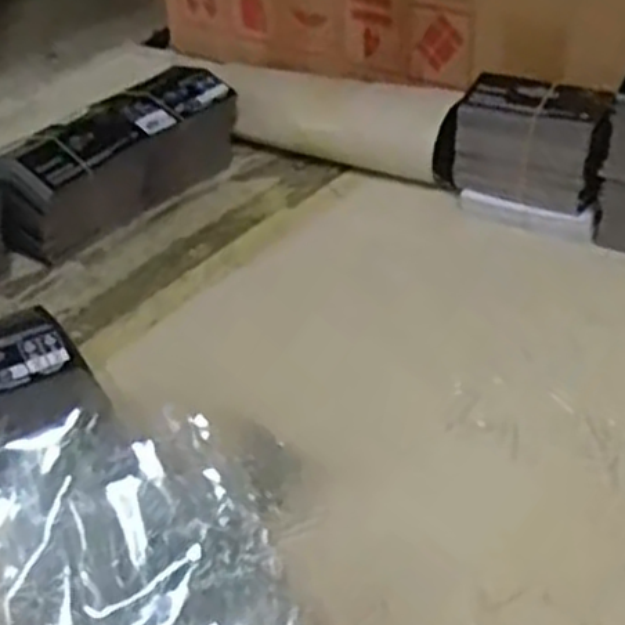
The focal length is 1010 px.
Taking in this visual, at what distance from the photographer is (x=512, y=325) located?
0.65 metres

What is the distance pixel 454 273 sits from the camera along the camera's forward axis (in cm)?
69.6

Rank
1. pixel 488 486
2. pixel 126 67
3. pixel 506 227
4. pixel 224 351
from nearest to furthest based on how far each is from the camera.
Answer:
pixel 488 486 → pixel 224 351 → pixel 506 227 → pixel 126 67

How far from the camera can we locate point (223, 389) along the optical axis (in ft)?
1.90

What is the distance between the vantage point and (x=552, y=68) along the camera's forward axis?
0.84 m

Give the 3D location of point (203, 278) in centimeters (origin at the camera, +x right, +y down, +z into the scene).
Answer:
(-7.7, -2.3, 71.0)

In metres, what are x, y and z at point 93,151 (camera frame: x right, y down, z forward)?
(-0.159, -0.115, 0.725)

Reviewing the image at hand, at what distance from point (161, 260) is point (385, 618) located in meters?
0.35

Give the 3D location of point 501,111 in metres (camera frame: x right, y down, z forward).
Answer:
(0.131, -0.140, 0.728)

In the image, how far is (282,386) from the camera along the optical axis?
59.2cm

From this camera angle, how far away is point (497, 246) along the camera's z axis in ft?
2.39

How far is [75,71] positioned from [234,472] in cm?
65.5

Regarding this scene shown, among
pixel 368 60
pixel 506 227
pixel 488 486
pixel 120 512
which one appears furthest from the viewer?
pixel 368 60

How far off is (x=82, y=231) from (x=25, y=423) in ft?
0.86

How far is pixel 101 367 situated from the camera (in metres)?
0.60

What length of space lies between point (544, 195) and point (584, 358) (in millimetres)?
158

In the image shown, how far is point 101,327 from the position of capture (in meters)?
0.66

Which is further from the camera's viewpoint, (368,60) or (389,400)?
(368,60)

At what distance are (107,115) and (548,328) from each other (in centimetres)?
35.2

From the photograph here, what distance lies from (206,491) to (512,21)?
0.53 m

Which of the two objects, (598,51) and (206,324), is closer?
(206,324)

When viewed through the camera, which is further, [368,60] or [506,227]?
[368,60]

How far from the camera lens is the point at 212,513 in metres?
0.48
